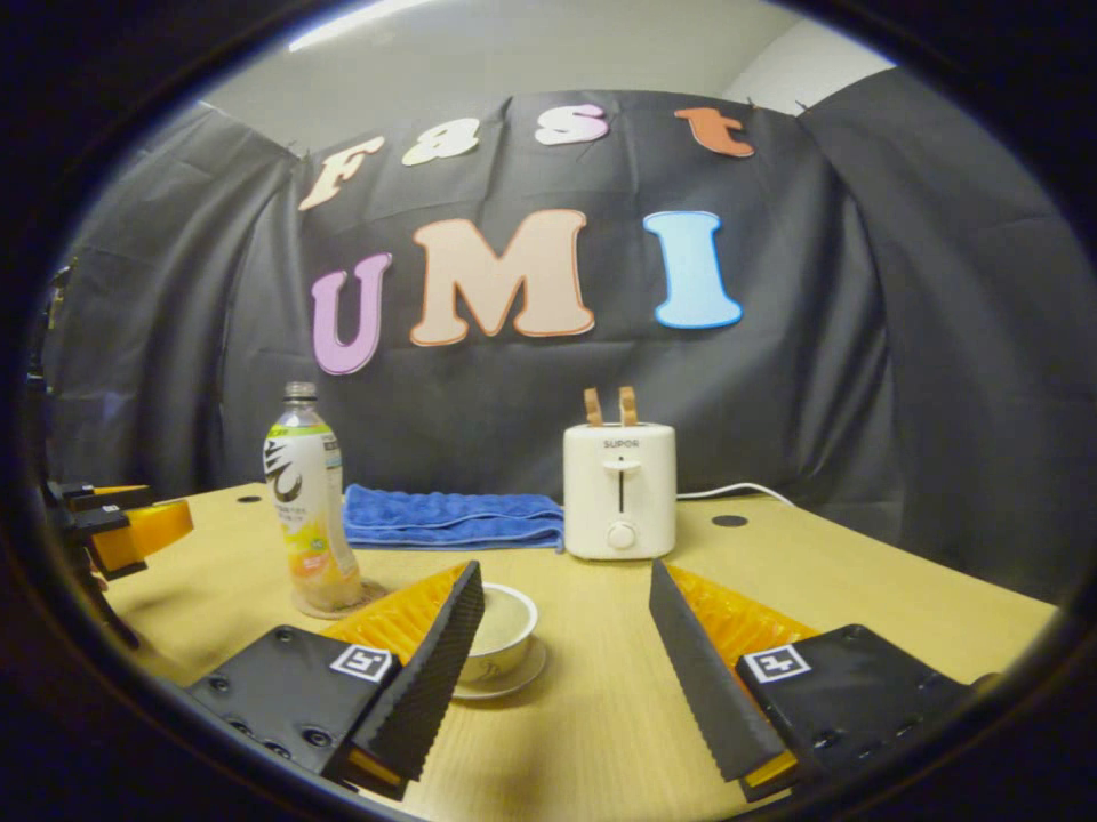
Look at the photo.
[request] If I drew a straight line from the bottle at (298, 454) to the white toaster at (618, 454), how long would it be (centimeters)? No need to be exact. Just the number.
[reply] 33
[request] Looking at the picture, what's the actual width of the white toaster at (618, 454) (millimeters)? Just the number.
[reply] 134
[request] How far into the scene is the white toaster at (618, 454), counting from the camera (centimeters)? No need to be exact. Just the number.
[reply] 42
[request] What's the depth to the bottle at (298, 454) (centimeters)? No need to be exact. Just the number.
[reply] 23
